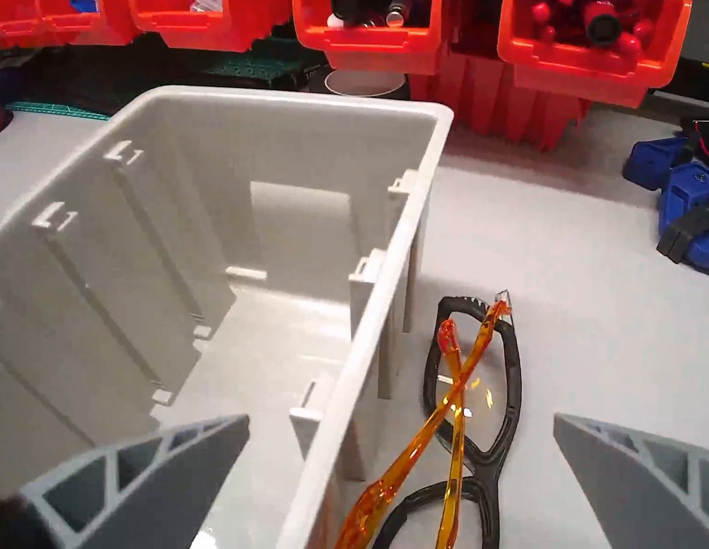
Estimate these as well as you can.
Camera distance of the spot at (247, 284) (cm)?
29.5
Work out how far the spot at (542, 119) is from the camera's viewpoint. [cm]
35.9
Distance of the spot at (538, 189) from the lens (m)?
0.345
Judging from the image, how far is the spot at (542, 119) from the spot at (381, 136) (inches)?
8.9
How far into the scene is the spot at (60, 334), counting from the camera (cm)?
17.7
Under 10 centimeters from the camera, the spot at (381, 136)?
No
